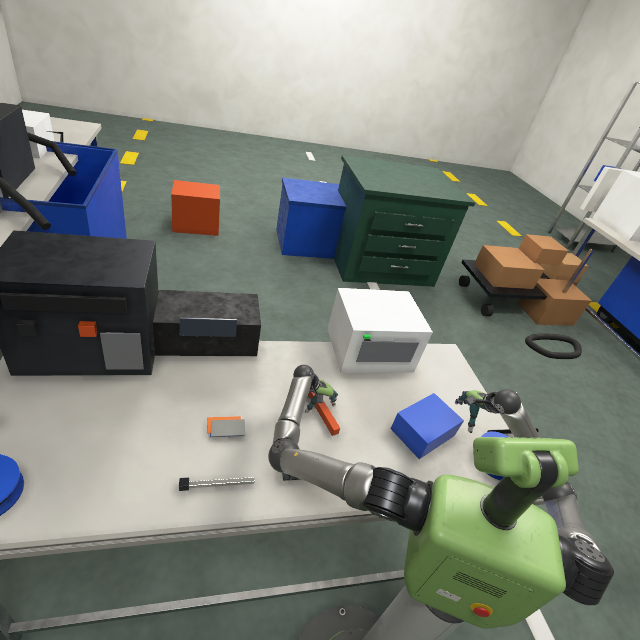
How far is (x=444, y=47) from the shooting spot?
275.00 inches

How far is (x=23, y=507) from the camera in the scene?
3.895 ft

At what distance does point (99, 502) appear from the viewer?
4.056 feet

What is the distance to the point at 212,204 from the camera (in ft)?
13.42

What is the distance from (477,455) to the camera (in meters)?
0.85

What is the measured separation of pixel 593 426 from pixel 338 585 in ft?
7.87

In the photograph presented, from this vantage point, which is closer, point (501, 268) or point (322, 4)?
point (501, 268)

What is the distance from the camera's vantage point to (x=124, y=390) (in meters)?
1.56

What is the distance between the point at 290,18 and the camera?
20.838 feet

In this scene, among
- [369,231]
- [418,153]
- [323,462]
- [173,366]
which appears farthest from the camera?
[418,153]

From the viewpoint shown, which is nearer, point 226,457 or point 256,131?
point 226,457

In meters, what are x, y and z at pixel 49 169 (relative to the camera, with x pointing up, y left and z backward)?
(1.018, 1.830, -2.830)

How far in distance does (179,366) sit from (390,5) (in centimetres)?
715.1

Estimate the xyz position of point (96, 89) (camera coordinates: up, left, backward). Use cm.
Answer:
(356.8, 346.0, -647.4)

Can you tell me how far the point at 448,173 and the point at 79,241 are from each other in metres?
7.32

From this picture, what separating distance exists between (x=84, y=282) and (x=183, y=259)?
8.484 ft

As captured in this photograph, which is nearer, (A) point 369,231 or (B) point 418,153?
(A) point 369,231

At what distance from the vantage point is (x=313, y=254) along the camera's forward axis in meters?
4.31

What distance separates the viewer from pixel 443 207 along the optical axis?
3750 mm

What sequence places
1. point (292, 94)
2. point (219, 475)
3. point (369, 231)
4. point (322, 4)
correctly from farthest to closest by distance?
point (292, 94), point (322, 4), point (369, 231), point (219, 475)

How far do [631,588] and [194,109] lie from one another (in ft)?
25.34

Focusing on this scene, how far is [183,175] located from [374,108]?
388.7 cm

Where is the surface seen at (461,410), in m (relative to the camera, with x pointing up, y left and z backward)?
(-0.392, -0.613, -1.812)
